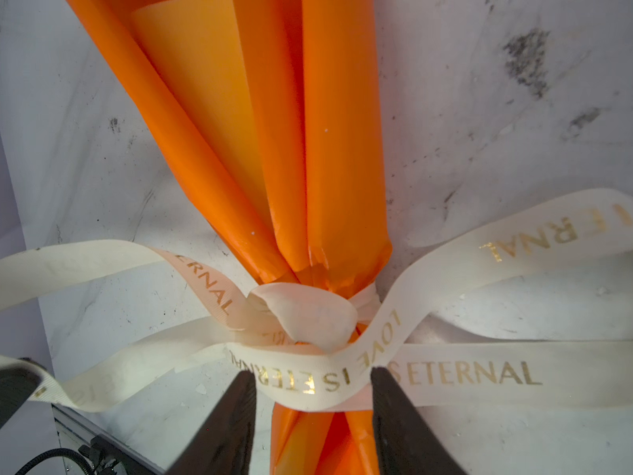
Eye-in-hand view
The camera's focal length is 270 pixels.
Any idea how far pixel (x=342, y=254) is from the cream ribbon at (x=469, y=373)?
9.0 cm
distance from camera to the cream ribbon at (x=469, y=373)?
14.1 cm
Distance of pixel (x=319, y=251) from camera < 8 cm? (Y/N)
N
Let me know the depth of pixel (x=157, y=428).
33.6 cm
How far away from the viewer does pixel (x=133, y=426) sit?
37.0 cm
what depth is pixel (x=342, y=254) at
12.6 cm
